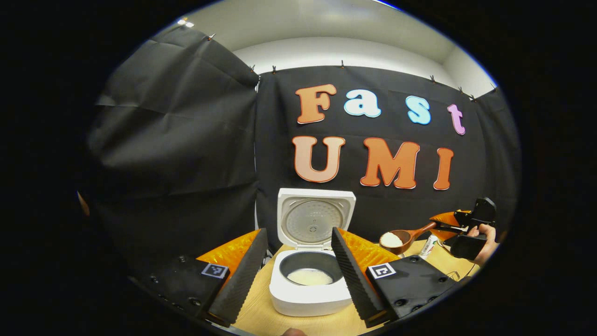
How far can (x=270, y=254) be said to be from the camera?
41.85 inches

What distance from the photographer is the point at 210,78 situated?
1.823 ft

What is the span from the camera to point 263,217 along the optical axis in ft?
3.371

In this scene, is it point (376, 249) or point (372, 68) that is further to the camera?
point (372, 68)

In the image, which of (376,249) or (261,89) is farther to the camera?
(261,89)

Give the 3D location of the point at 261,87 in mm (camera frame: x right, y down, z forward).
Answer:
(-286, -733, 994)

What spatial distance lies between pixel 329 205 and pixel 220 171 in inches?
23.01

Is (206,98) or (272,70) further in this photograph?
(272,70)

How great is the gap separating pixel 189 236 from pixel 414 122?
1431 millimetres

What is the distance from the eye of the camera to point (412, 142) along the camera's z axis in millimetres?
689

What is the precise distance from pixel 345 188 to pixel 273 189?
48.9 cm

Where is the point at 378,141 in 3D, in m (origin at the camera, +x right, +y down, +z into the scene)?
(0.464, -0.182, 0.754)

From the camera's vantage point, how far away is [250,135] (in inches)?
37.21

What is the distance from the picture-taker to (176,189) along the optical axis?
18.15 inches

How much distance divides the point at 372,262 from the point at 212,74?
0.977 metres

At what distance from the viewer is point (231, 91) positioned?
745mm

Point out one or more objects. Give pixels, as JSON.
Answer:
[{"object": "brown wooden spoon", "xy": [402, 238]}, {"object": "white rice cooker", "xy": [311, 284]}]

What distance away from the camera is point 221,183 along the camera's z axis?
2.363ft
